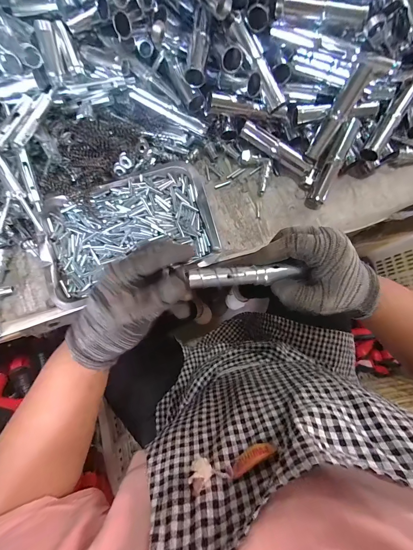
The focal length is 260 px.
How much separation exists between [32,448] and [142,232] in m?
0.276

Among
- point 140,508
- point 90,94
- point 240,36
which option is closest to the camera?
point 140,508

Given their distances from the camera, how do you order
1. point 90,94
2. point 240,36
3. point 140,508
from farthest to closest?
point 90,94 > point 240,36 > point 140,508

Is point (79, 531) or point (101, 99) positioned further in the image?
point (101, 99)

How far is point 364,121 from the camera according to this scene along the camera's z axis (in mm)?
440

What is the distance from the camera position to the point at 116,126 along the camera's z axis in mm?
432

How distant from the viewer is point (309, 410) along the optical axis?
0.228 m

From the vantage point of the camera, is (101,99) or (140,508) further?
(101,99)

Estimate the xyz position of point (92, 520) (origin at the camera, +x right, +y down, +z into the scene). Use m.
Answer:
(-0.100, 0.216, 0.233)

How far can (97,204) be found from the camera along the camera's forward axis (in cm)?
40.8

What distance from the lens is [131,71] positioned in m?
0.402

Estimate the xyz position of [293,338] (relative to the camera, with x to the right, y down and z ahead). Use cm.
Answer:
(17.2, 12.5, 52.0)

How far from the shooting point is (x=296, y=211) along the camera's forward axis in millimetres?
427

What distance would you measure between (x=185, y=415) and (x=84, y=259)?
0.260 m

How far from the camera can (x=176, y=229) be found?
399 millimetres

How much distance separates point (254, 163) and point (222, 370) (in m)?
0.348

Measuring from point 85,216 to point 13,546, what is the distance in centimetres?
36.2

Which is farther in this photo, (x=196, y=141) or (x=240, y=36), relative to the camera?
(x=196, y=141)

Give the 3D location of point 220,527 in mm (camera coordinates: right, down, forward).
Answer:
(9, 172, 180)

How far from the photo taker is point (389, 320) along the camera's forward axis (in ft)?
1.006

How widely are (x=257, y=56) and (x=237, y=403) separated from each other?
0.466 m

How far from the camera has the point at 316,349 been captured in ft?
1.656

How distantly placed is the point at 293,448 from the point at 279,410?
7.1 cm
